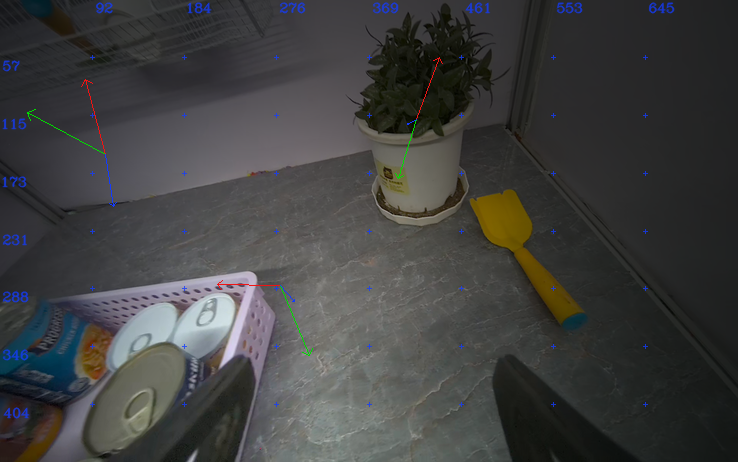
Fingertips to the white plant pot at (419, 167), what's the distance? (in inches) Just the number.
12.0
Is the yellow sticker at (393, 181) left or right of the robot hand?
right
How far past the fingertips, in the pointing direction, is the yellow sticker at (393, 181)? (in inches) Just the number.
12.5
